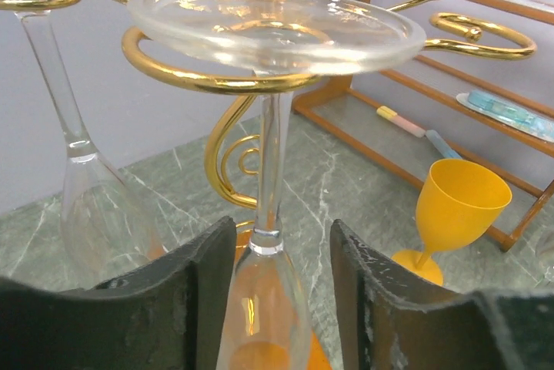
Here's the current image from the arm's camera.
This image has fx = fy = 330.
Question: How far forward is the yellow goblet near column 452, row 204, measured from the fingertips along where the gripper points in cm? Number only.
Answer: 11.4

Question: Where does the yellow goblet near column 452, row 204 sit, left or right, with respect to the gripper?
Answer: right

